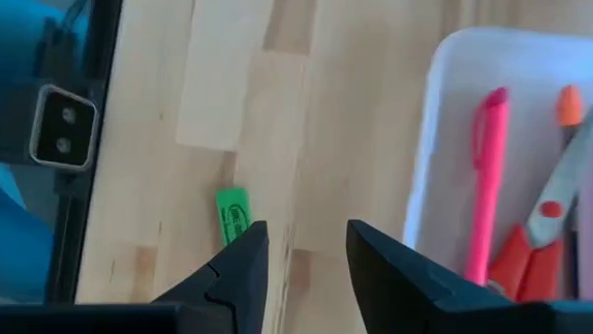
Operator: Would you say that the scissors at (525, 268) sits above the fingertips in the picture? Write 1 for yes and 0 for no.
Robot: 0.
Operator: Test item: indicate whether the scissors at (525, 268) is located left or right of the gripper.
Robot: That's right.
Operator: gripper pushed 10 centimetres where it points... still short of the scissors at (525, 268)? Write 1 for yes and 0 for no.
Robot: 0
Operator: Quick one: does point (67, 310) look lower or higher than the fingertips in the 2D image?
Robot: In the 2D image, point (67, 310) appears lower than the fingertips.
